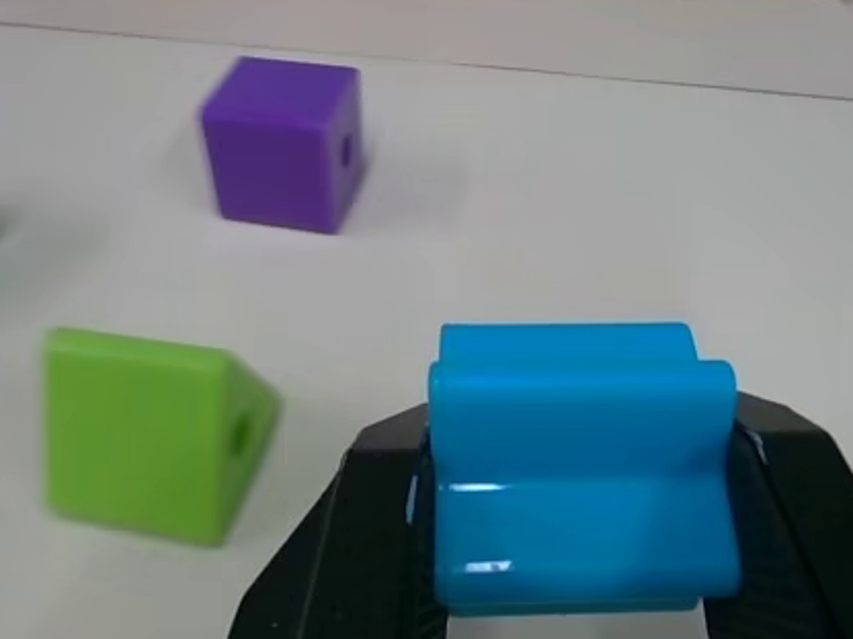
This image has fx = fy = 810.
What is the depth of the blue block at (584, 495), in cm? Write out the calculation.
Physical span ≈ 2.9 cm
Edges: (581, 323), (587, 610)
Apparent span = √((587 − 581)² + (610 − 323)²) = 287 px
Distance = focal length × physical span ÷ apparent span = 810 × 2.9 ÷ 287 = 8.2 cm
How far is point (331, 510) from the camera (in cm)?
6.9
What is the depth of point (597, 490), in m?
0.080
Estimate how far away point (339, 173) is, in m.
0.194
